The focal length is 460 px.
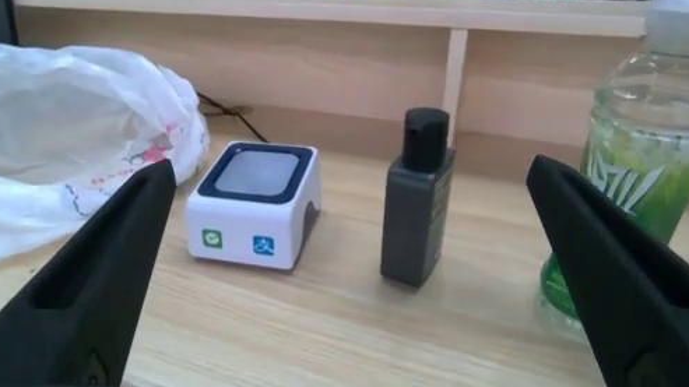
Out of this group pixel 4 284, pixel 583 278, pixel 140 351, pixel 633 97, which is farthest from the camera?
pixel 4 284

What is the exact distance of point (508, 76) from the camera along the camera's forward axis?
57.6 centimetres

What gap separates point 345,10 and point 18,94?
412mm

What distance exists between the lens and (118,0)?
64.7 centimetres

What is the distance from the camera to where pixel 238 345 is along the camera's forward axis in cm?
32.1

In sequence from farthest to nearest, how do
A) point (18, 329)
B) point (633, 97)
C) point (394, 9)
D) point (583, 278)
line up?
point (394, 9)
point (633, 97)
point (583, 278)
point (18, 329)

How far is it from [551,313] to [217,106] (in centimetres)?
58.3

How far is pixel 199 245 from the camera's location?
38.7 centimetres

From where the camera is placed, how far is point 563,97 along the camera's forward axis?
0.567 meters

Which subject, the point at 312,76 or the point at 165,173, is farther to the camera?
the point at 312,76

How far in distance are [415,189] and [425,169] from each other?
16 mm

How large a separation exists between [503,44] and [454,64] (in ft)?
0.254

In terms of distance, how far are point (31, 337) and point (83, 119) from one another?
628mm

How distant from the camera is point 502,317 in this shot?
345 mm

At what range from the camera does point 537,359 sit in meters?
0.313

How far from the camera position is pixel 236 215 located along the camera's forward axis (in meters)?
0.368

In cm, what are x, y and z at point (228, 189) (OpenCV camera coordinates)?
(-9.9, -0.3, 38.6)

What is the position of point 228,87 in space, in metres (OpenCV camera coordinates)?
(-0.193, -0.177, 0.755)

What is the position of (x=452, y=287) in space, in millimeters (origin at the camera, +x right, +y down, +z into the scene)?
(86, 75, 373)

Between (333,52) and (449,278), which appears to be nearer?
(449,278)

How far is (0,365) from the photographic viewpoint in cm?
6.3

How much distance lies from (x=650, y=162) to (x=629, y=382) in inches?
8.70

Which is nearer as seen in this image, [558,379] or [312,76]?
[558,379]
